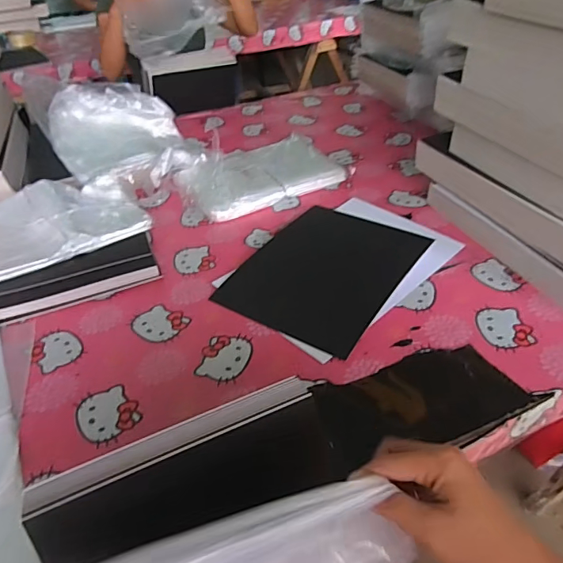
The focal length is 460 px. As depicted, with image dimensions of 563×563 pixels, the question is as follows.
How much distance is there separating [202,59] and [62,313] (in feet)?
3.053

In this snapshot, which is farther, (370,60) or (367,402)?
(370,60)

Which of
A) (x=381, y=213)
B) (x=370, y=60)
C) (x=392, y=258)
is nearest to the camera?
(x=392, y=258)

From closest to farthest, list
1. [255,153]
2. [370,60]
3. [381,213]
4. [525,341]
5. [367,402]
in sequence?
[367,402] → [525,341] → [381,213] → [255,153] → [370,60]

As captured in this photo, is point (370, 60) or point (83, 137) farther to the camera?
point (370, 60)

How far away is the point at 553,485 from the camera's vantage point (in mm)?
1317

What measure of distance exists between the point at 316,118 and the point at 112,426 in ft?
3.554

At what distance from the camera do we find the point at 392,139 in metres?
1.241

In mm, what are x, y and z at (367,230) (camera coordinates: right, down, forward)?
(166, -99, 899)

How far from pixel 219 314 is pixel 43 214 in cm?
42.4

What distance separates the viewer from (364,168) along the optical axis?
3.615 feet

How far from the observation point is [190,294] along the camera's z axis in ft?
2.526

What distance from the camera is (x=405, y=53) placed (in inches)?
49.65

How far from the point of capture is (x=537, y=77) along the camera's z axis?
0.696 meters

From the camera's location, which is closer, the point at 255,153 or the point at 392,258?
the point at 392,258

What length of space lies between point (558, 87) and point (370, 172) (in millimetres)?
458

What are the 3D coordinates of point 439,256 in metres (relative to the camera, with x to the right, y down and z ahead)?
(0.274, -0.044, 0.818)

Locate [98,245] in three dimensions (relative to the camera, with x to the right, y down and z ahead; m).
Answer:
(-0.329, -0.065, 0.825)

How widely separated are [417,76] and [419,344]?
83.2cm

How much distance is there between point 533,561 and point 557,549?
4.404 feet

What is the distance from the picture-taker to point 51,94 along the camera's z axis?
115.7 cm

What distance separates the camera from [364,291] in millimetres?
751

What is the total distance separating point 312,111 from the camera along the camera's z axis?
141.9 centimetres
